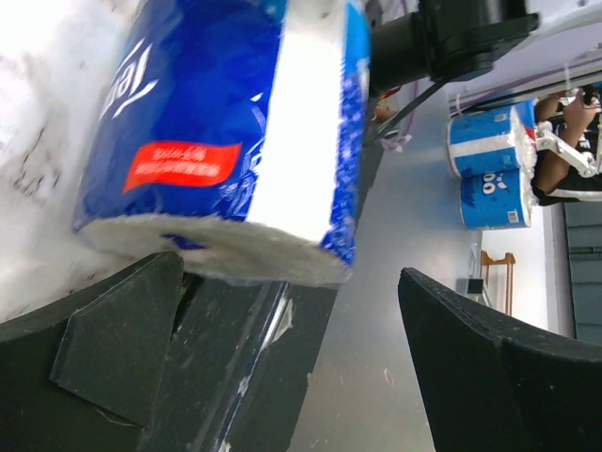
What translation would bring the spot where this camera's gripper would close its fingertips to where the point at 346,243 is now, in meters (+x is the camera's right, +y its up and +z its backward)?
(0.021, 0.014, 0.022)

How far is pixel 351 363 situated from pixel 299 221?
248mm

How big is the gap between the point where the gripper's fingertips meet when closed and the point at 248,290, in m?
0.095

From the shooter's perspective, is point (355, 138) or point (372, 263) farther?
point (372, 263)

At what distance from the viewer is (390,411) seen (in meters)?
0.383

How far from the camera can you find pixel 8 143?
0.140 meters

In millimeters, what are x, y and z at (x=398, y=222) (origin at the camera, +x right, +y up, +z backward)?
(113, 9, -439)

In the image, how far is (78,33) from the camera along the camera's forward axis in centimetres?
16.4

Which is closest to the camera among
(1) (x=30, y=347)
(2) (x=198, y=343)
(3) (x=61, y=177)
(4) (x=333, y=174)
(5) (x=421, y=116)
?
(1) (x=30, y=347)

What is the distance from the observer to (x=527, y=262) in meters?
2.238

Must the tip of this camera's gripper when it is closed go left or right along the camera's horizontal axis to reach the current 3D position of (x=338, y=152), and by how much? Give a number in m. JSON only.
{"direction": "right", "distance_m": 0.018}

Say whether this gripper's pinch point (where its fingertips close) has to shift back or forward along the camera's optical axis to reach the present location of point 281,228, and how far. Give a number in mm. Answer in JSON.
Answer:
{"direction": "back", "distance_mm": 39}

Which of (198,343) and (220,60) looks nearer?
(220,60)

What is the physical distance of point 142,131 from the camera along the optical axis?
116 millimetres

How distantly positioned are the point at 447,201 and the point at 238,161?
570 millimetres

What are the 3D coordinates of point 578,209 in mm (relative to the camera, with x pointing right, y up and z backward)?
(1646, 125, -2177)

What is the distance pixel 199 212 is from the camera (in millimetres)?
105

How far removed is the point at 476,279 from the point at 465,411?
0.657 metres

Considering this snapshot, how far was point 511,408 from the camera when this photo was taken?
7.1 centimetres

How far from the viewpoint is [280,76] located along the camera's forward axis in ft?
0.387

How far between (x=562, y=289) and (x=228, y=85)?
2518mm

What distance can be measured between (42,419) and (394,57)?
37.4cm

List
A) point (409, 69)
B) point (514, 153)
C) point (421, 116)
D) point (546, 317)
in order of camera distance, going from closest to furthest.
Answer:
1. point (409, 69)
2. point (421, 116)
3. point (514, 153)
4. point (546, 317)

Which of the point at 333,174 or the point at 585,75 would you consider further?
the point at 585,75

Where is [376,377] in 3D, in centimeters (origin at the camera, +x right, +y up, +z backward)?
(7.3, -14.5, -36.4)

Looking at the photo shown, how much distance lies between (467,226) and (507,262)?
1.872 meters

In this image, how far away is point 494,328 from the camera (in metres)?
0.086
